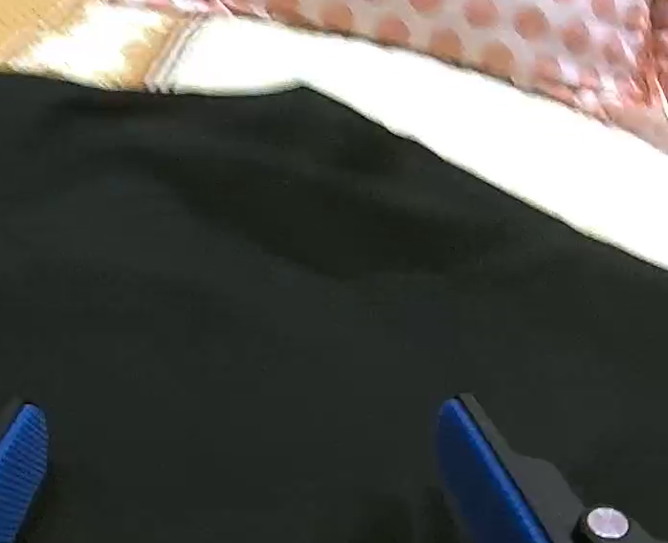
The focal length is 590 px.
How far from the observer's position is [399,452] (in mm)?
152

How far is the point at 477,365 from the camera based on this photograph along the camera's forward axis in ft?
0.61

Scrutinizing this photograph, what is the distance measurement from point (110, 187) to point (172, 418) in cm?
9.2

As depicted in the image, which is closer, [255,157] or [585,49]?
[255,157]

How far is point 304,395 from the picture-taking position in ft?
0.53

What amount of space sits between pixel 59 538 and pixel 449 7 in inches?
17.57

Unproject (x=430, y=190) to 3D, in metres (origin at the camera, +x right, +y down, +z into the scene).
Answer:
(0.040, -0.033, 0.241)

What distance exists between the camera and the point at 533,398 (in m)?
0.18

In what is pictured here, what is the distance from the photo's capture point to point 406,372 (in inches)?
6.98

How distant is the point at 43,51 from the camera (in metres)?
0.32

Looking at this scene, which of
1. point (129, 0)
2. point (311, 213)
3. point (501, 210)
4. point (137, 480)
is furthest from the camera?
point (129, 0)

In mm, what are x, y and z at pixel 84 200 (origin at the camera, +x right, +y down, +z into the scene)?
(-83, -24, 183)

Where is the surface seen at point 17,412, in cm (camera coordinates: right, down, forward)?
(-6.1, 2.8, 10.0)

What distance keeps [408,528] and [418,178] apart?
15.2 cm

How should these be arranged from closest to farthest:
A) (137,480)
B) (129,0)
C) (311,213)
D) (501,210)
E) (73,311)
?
1. (137,480)
2. (73,311)
3. (311,213)
4. (501,210)
5. (129,0)

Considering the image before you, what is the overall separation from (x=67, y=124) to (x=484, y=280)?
171 millimetres

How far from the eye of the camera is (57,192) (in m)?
0.18

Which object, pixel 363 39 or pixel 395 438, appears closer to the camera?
pixel 395 438

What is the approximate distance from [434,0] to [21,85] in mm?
334

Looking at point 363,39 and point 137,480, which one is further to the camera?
point 363,39

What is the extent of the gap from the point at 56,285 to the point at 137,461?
59mm

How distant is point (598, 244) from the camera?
0.25m

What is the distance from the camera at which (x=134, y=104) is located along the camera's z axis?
0.752ft
